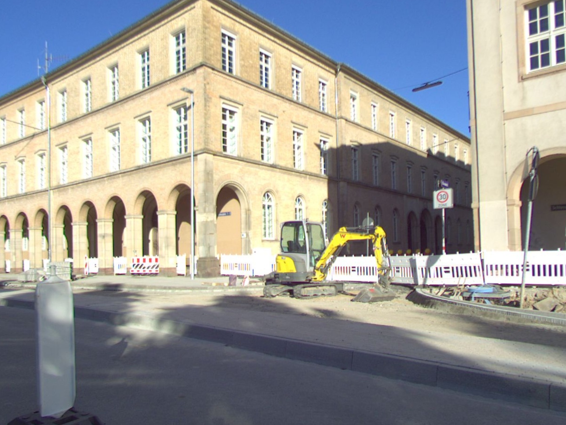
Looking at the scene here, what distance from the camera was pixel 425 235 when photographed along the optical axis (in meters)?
48.6

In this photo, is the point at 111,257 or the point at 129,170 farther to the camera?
the point at 111,257

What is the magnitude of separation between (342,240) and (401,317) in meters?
4.15

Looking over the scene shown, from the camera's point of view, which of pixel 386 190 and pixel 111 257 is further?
pixel 386 190

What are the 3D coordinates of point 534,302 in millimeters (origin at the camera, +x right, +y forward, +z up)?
(5504, 10508, -1929)

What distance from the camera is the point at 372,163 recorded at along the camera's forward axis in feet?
120

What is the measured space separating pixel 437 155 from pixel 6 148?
38890mm

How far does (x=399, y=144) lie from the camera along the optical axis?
132 ft

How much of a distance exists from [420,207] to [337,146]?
14391mm

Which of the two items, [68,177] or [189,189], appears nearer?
[189,189]

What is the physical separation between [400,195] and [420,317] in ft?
101

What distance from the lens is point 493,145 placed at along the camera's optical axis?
47.9 ft

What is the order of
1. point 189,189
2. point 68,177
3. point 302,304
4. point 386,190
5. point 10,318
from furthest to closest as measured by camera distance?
point 386,190
point 68,177
point 189,189
point 302,304
point 10,318

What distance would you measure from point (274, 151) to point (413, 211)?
1928 centimetres

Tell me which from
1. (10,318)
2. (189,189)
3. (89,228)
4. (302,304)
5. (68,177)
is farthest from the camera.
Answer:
(89,228)

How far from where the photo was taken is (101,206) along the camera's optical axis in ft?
91.8

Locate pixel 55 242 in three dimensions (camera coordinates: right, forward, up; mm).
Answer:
(-15815, 31635, -1976)

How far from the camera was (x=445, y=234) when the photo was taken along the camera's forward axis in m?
47.9

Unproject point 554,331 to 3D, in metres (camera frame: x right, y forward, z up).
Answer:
(4.56, 8.04, -1.96)

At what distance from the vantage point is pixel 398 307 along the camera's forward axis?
11.5 m

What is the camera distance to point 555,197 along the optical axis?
16.1 m

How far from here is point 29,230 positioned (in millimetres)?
33382

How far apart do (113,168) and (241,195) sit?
9.14 meters
